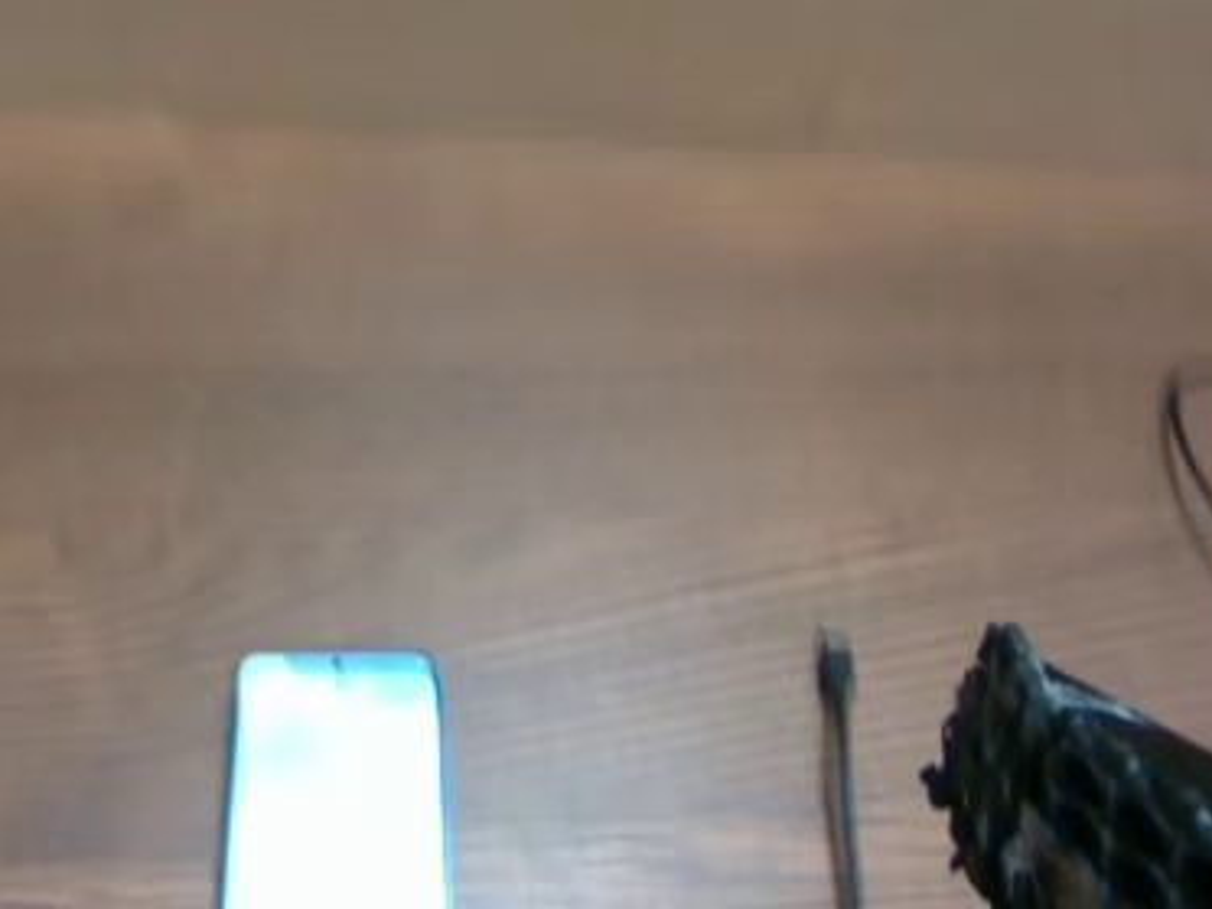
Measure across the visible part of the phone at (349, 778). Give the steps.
Physical size ≈ 7.8 cm
Endpoints: (226, 778), (451, 778)
Apparent size = 451 - 226 = 225 px
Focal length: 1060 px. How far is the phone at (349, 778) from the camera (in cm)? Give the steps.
Distance = focal length * physical size / apparent size = 1060 * 7.8 / 225 = 36.7 cm
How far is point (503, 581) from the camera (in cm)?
43.2
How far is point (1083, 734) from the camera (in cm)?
8.0
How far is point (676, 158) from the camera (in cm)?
60.6
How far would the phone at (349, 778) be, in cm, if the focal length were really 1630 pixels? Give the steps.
Distance = focal length * physical size / apparent size = 1630 * 7.8 / 225 = 56.5 cm
